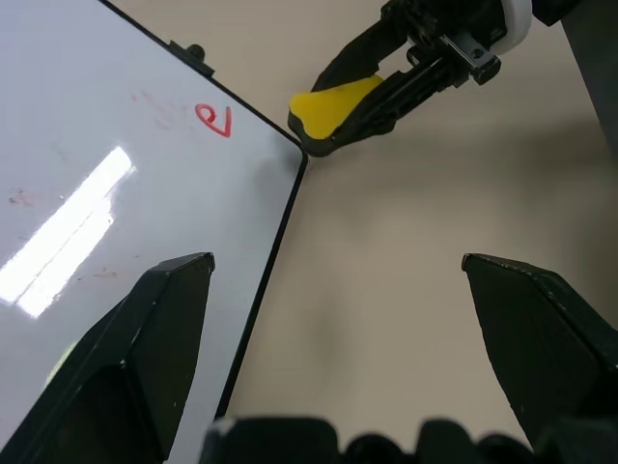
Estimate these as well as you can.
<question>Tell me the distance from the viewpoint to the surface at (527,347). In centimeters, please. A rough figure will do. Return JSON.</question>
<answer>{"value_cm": 7}</answer>
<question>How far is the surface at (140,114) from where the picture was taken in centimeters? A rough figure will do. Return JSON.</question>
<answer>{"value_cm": 21}</answer>
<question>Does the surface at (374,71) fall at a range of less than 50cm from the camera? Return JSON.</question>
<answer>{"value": true}</answer>
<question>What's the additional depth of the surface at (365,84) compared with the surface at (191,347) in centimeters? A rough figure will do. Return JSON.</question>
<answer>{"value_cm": 15}</answer>
